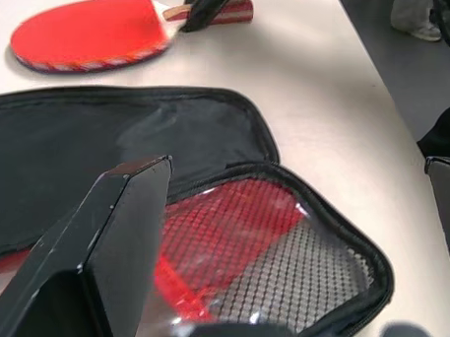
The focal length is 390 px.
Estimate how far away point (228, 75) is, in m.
0.37
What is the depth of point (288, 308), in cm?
19.0
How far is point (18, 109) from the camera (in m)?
0.31
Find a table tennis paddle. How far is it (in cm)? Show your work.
Pixel: (118, 31)
Edge pixels: (11, 47), (183, 22)
Span in pixels = √((183 - 11)² + (47 - 22)²) = 174 px
Actual span ≈ 17.2 cm
Depth = focal length × actual span / span in pixels = 390 × 17.2 / 174 = 38.6 cm
